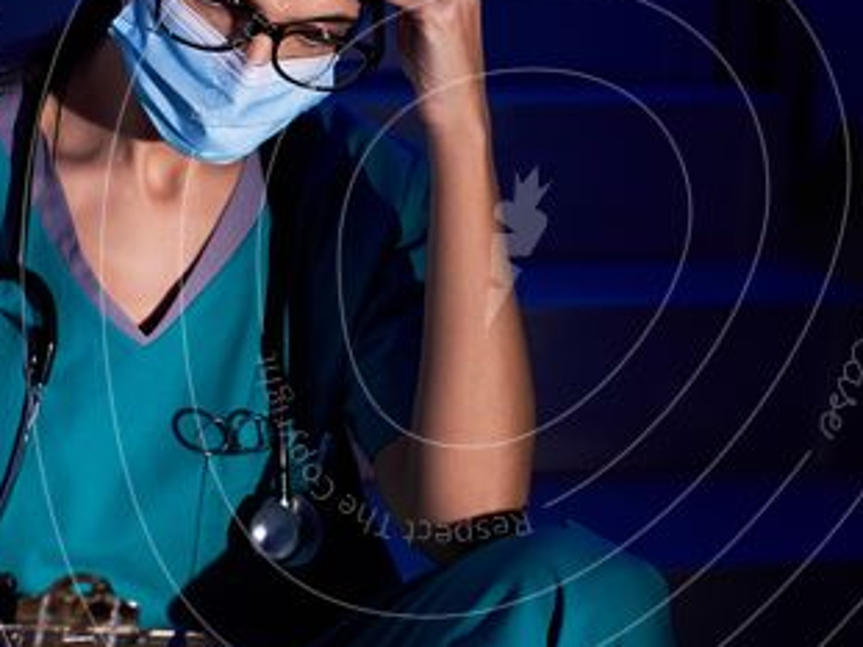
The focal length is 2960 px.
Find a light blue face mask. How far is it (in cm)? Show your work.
Pixel: (203, 79)
Endpoints: (120, 12), (276, 134)
Apparent size = sqrt((276 - 120)^2 + (134 - 12)^2) = 198 px
Real size ≈ 12.9 cm
Depth = focal length * real size / apparent size = 2960 * 12.9 / 198 = 192.8 cm
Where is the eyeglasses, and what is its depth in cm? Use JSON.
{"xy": [284, 40], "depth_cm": 192.1}
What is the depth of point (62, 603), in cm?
195.2
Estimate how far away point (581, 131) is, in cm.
251.3
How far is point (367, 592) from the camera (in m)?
2.026
